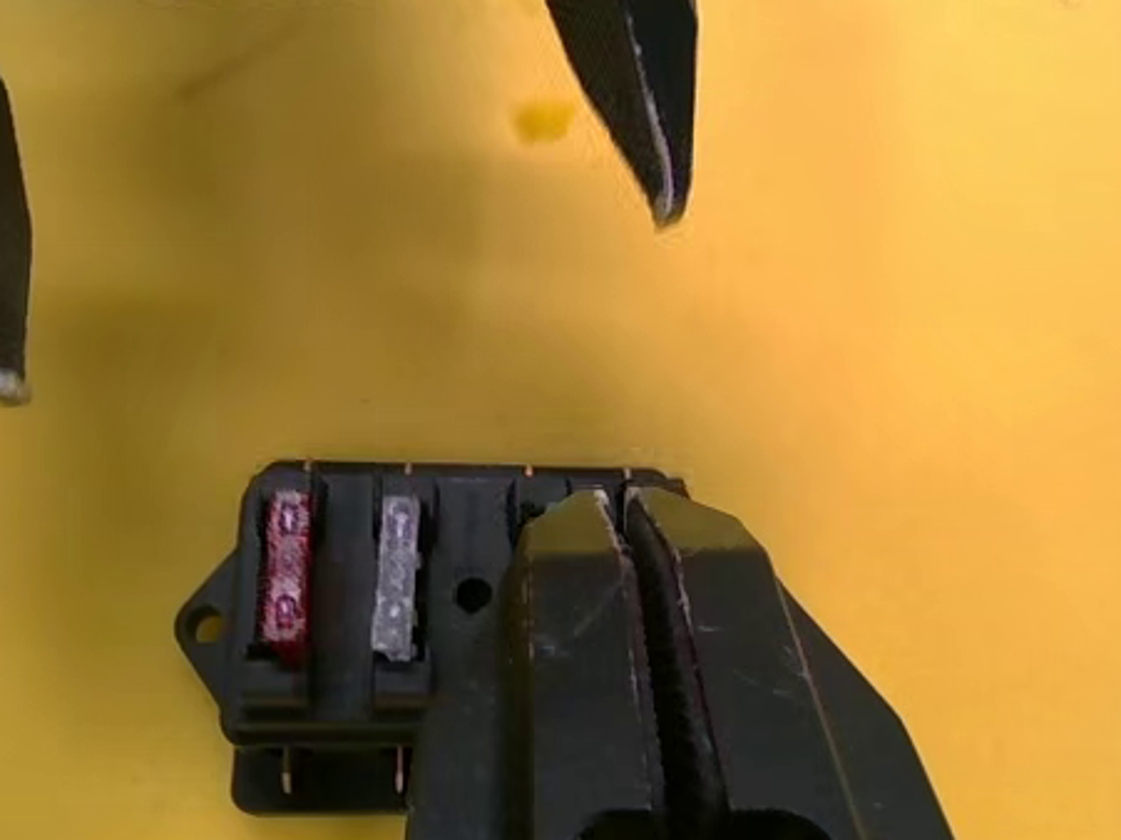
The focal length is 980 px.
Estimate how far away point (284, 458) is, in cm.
15.0
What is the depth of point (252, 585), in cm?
12.7
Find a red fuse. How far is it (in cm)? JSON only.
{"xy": [289, 510], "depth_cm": 12.8}
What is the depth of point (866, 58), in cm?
19.6
